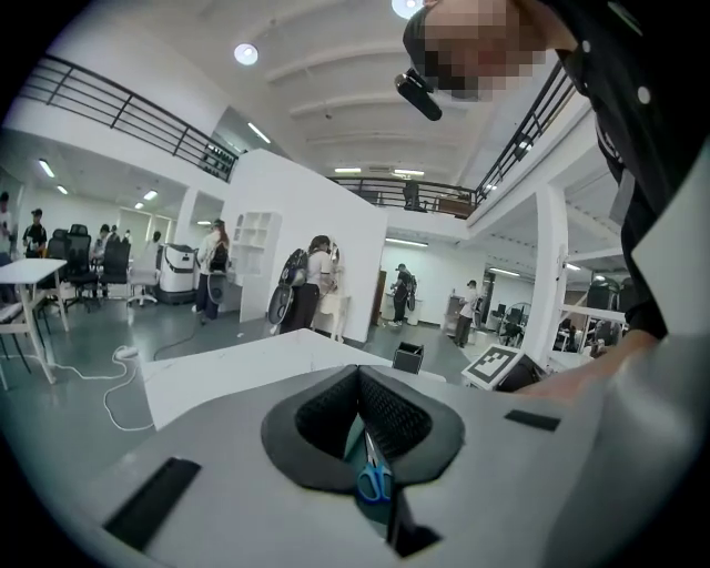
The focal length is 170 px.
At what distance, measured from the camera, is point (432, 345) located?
9.664 ft

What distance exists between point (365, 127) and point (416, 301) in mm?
5858

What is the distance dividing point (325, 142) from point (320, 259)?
19.602ft

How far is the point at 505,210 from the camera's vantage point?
1.833 meters

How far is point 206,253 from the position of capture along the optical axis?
1832 millimetres

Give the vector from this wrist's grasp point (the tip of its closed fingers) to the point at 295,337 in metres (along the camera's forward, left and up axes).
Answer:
(0.621, 0.289, -0.200)

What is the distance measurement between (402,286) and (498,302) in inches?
160.90

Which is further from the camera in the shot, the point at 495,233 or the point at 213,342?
the point at 495,233

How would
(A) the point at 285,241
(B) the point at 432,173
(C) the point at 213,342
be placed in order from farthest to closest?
1. (B) the point at 432,173
2. (A) the point at 285,241
3. (C) the point at 213,342

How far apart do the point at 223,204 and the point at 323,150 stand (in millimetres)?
4516

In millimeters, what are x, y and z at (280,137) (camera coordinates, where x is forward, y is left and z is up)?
(4135, 2477, 4762)

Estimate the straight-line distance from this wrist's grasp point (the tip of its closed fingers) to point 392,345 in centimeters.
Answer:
282.3

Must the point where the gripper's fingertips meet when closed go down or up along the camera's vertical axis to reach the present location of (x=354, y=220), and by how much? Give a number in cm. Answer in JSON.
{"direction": "up", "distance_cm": 100.5}

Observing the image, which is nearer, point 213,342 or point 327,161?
point 213,342

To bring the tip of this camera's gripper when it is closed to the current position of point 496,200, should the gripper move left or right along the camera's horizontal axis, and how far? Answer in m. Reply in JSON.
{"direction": "right", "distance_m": 2.131}

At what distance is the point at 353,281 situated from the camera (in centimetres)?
244.6

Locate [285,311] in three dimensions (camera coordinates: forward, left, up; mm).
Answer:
(1723, 766, -304)

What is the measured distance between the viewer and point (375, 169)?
599.1 centimetres

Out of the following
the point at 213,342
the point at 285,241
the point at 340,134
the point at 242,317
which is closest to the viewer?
the point at 213,342

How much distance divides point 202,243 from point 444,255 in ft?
17.586

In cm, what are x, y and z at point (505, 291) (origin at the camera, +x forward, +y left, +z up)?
(473.7, -521.5, -28.1)

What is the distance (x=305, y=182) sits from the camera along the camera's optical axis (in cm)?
261.2

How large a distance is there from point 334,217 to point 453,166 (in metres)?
5.520

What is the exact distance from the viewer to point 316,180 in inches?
101.03

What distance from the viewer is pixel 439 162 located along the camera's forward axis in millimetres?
5102

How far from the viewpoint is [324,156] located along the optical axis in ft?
19.822

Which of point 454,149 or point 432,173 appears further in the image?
point 432,173
